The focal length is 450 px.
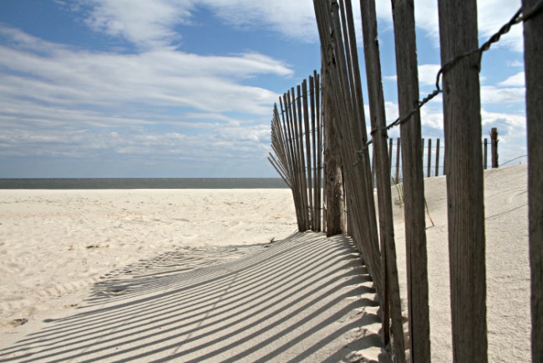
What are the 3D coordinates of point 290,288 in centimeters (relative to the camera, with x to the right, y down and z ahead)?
(11, 60, 252)

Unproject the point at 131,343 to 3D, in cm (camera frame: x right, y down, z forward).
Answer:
(-74, 86, 238)

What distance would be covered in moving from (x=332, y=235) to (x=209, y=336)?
2013mm

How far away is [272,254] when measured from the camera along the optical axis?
12.8 ft

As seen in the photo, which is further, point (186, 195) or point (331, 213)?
point (186, 195)

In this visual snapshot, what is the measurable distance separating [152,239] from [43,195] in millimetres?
11665

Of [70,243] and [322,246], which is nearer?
[322,246]

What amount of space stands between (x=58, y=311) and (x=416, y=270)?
328 centimetres

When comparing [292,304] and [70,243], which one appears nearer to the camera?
[292,304]

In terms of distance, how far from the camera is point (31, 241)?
6.62 m

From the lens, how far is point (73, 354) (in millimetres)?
2355

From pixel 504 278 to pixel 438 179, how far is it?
4405 mm

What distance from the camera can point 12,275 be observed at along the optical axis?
15.7ft

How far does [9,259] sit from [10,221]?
3875mm

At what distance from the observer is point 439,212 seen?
4.34 meters

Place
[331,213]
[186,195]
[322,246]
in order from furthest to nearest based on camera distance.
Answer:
[186,195]
[331,213]
[322,246]

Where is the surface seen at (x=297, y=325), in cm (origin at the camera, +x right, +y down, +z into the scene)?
(12, 65, 202)

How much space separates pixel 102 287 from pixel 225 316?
95.8 inches

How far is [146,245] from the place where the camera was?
6.58 meters

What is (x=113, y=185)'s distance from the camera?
131ft

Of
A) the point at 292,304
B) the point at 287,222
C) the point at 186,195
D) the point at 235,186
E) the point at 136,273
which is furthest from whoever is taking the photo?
the point at 235,186

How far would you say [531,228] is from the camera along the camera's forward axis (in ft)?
2.28

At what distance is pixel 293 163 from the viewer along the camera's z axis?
16.5 ft
